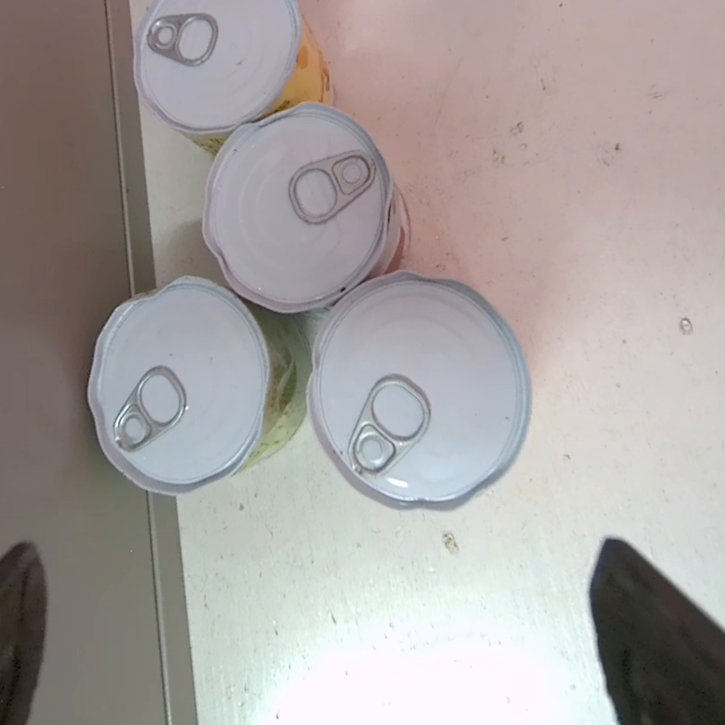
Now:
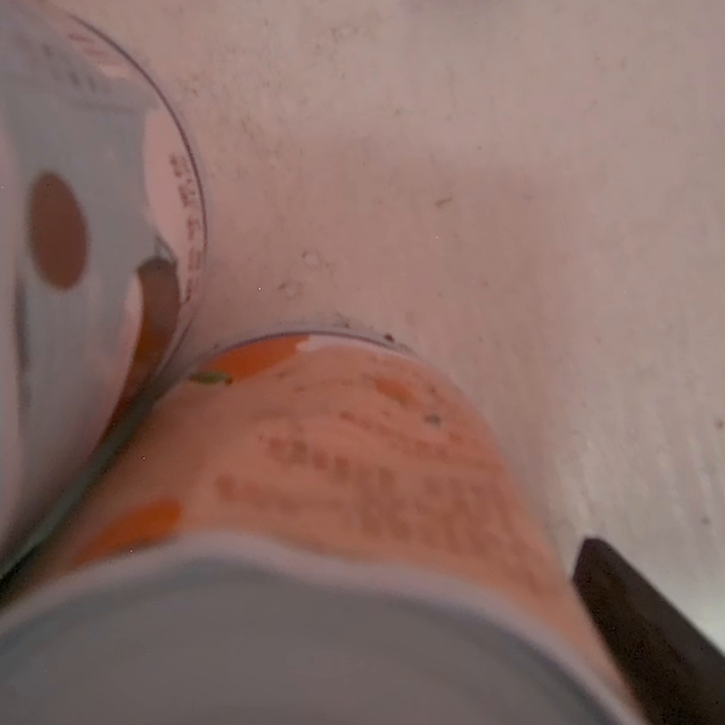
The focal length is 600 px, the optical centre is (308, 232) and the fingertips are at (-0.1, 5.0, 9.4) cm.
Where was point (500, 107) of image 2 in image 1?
[529, 204]
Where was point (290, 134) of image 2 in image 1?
[445, 208]
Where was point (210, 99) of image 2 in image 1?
[416, 193]
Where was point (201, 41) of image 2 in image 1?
[415, 173]
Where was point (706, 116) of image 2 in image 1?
[614, 213]
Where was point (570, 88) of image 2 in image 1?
[557, 199]
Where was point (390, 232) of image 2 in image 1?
[482, 248]
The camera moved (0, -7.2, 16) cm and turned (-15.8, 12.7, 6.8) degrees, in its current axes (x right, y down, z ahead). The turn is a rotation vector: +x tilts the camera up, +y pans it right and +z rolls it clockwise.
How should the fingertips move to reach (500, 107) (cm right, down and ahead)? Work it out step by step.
Match in image 1: (529, 204)
Lens distortion: small
Without the rotation = (529, 204) rotated by (15.8, -12.7, -6.8) degrees = (380, 19)
Parallax in x = 380 − 500 = -120 px
Pixels from centre = 380 − 308 = 72 px
Depth = (focal length × move right − pixels from centre × move ahead) / parallax = (600 × 0 − 72 × 16) / (-120) = (0 − 1152) / (-120) = -1152 / (-120) = 9.6 cm
Right of the camera = (x − centre x) × depth / focal length = (500 − 308) × 9.6 / 600 = 3.1 cm
Down from the camera = (y − centre y) × depth / focal length = (107 − 232) × 9.6 / 600 = -2.0 cm
Offset = (right, down, depth) − fingertips = (3.1, -2.0, 9.6) − (-0.1, 5.0, 9.4) = (3.2, -7.0, 0.2) cm
Between the fingers? no
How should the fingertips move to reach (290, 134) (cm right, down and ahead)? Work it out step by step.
Match in image 1: (445, 208)
Lens distortion: small
Without the rotation = (445, 208) rotated by (15.8, -12.7, -6.8) degrees = (299, 30)
Parallax in y = 30 − 134 = -104 px
Pixels from centre = 30 − 232 = -202 px
Depth = (focal length × move down − pixels from centre × move ahead) / parallax = (600 × (-7.2) − (-202) × 16) / (-104) = (-4320 − (-3232)) / (-104) = -1088 / (-104) = 10.5 cm
Right of the camera = (x − centre x) × depth / focal length = (290 − 308) × 10.5 / 600 = -0.3 cm
Down from the camera = (y − centre y) × depth / focal length = (134 − 232) × 10.5 / 600 = -1.7 cm
Offset = (right, down, depth) − fingertips = (-0.3, -1.7, 10.5) − (-0.1, 5.0, 9.4) = (-0.2, -6.7, 1.1) cm
Between the fingers? no
